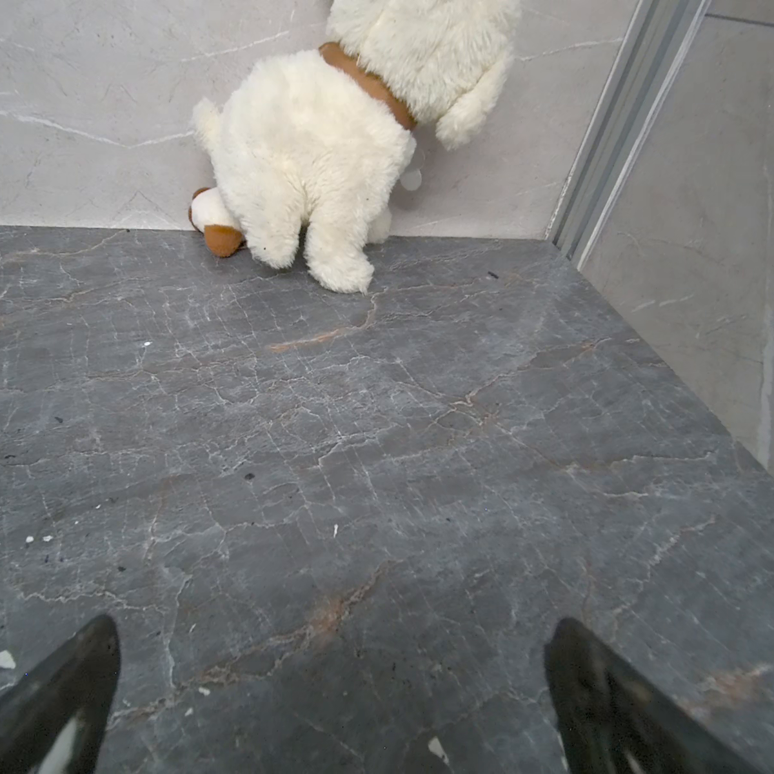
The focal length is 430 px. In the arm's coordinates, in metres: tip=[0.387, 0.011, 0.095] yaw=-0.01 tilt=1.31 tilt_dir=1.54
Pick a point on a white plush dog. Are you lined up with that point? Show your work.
White plush dog: at (306, 140)
Where the gripper would land if it went straight down: (323, 740)
Error right in the image ≈ -0.027 m
Error up in the image ≈ 0.283 m
Image right, in the arm's axes = (cos(yaw), sin(yaw)) = (cos(-0.01), sin(-0.01)) = (1.000, -0.010)
Image up, in the arm's axes = (-sin(yaw), cos(yaw)) = (0.010, 1.000)
Move = error right × image right + error up × image up = -0.027 × (1.000, -0.010) + 0.283 × (0.010, 1.000) = (-0.024, 0.283) m
Goal = tip + move = (0.387, 0.011) + (-0.024, 0.283) = (0.363, 0.294) m
Distance to move = √((-0.024)² + 0.283²) = 0.284 m
Lined up (within 0.02 m)? 0.284 ≥ 0.02, so no
